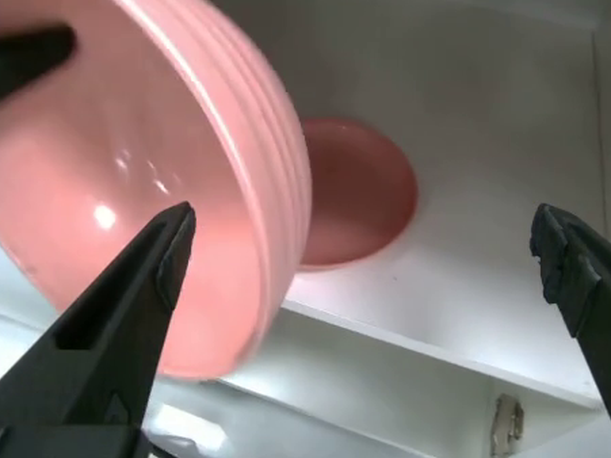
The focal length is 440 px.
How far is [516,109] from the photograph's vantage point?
40.8 cm

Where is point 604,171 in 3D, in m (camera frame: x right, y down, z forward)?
(0.262, -0.050, 0.362)

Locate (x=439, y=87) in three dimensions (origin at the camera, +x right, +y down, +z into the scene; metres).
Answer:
(0.135, -0.142, 0.431)

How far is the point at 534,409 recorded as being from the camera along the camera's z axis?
370 mm

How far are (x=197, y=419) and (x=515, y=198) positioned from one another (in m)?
0.528

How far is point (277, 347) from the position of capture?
573 mm

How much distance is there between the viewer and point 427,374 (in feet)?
1.754

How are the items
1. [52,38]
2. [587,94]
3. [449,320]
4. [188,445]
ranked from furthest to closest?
[188,445] > [587,94] > [449,320] > [52,38]

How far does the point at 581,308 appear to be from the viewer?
90 mm

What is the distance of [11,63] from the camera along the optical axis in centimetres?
15.3

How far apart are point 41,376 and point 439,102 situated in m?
0.414

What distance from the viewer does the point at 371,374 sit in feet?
1.783

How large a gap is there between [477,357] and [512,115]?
0.242 m

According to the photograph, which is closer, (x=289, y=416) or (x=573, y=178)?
(x=573, y=178)

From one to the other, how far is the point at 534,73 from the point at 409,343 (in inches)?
12.83

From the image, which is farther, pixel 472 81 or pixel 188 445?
pixel 188 445

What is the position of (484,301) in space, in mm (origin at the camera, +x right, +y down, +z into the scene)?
(127, 52, 301)

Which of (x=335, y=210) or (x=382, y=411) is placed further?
(x=382, y=411)

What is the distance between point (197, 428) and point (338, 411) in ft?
0.745

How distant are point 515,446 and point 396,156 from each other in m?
0.292

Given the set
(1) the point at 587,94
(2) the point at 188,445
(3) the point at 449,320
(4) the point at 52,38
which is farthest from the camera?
(2) the point at 188,445

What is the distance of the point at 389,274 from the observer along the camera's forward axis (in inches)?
12.51

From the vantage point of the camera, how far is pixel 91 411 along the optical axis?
0.230 ft
